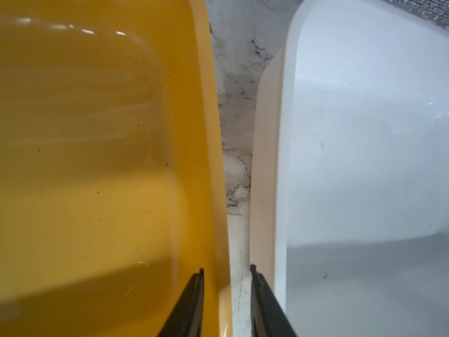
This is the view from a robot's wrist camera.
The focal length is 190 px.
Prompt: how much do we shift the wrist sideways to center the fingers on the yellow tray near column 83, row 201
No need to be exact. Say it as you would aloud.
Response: left by ninety-eight millimetres

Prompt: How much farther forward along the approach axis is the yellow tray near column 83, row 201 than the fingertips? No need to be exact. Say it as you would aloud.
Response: fifty millimetres

